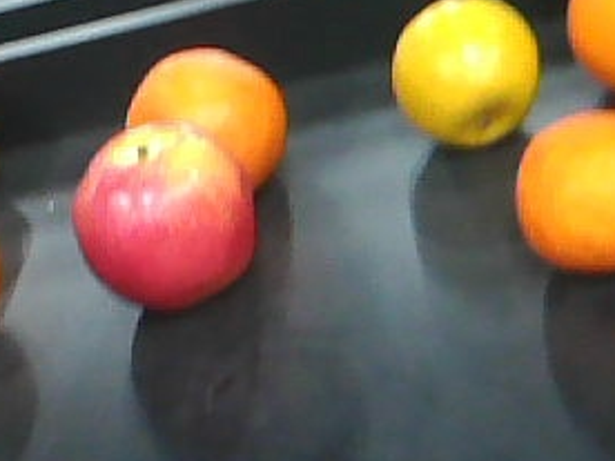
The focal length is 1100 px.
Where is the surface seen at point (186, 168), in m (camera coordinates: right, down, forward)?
(-0.061, -0.031, 0.561)

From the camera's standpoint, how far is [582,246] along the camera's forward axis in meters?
0.51

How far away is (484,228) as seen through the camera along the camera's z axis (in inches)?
23.24

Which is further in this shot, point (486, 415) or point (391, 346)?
point (391, 346)

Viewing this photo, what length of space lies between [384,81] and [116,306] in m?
0.27

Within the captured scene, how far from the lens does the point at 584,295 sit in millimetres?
522

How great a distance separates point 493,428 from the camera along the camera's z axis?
461 mm

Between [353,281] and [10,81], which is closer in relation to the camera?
[353,281]

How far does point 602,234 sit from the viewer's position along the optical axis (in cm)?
50.2

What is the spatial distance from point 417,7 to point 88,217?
0.33 meters

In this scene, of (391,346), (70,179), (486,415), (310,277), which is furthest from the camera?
(70,179)

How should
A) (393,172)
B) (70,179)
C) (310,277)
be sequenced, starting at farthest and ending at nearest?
(70,179) → (393,172) → (310,277)

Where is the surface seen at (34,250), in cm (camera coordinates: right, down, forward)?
(-17.1, 1.3, 69.3)

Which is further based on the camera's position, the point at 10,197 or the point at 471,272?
the point at 10,197

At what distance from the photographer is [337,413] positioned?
0.49m

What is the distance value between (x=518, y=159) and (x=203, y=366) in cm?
22.6

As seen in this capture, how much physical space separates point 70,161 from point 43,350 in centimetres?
23.4

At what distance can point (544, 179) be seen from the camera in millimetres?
511

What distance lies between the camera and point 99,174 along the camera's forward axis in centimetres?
57.5

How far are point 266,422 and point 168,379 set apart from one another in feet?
0.22

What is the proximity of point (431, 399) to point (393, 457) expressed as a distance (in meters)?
0.04

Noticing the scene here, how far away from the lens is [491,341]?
509 millimetres

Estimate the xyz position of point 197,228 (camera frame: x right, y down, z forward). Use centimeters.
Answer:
(-5.5, -0.1, 55.5)
